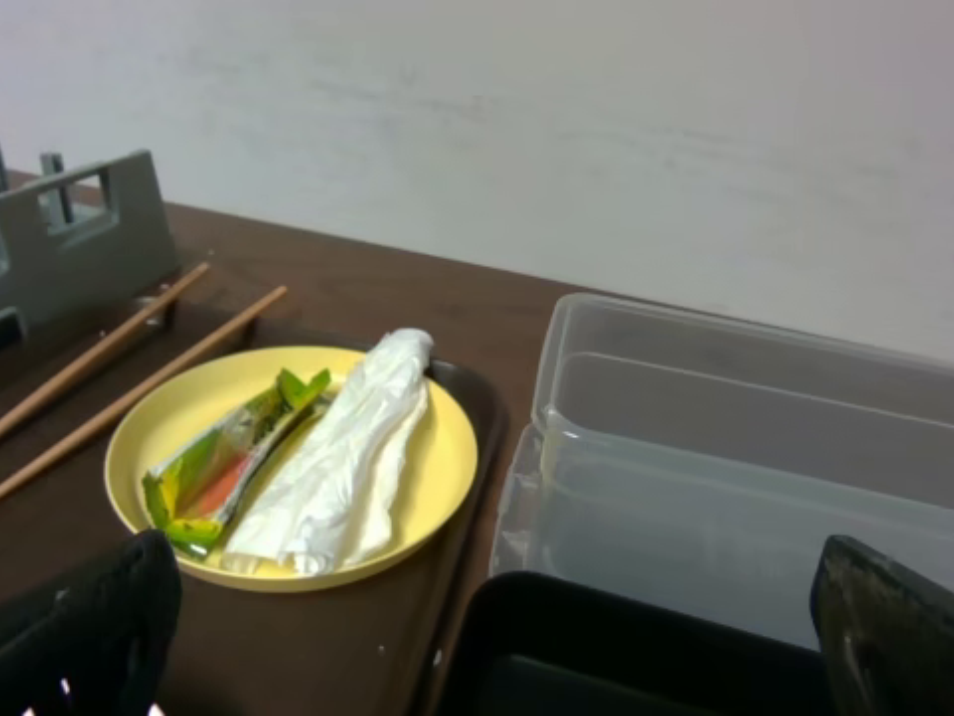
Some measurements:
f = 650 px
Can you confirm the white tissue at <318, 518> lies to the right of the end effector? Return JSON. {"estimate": false}
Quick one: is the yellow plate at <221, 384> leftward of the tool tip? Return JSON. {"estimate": true}
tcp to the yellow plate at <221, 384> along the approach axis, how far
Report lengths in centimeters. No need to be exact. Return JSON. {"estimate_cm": 27}
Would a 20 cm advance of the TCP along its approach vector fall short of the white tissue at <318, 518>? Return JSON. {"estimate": false}
